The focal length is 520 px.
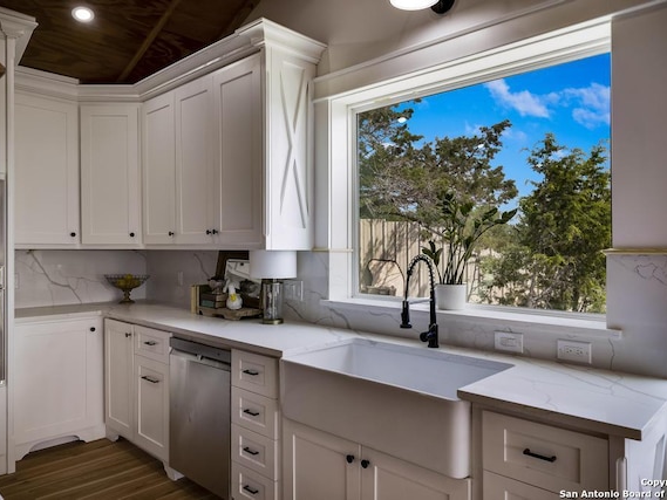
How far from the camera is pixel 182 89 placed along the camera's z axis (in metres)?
3.35

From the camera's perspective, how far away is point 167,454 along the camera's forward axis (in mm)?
2950

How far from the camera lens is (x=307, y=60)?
9.69ft

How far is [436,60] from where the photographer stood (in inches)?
95.2

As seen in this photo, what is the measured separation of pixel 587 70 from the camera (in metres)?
2.14

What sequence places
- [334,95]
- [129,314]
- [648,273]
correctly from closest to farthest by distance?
[648,273]
[334,95]
[129,314]

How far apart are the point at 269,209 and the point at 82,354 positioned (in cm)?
174

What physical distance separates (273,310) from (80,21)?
2.32 metres

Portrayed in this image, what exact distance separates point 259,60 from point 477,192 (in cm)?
134

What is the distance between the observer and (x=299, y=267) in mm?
3120

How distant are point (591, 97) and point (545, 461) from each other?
147cm

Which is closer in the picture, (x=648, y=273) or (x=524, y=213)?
(x=648, y=273)

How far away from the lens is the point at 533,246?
231 centimetres

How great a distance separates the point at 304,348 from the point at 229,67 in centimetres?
168

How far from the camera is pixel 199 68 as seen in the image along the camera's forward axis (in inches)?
125

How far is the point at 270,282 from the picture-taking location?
2.97m

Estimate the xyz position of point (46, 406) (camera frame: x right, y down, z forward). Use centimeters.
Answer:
(-180, 99, 332)

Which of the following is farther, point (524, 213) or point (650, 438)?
point (524, 213)

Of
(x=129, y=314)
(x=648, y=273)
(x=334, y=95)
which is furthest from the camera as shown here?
(x=129, y=314)

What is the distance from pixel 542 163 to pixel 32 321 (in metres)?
3.06

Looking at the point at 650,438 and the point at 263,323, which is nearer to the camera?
the point at 650,438

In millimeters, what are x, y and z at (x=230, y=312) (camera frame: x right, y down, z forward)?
(-613, 370, 3122)

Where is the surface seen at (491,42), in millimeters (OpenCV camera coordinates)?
(675, -885, 2216)
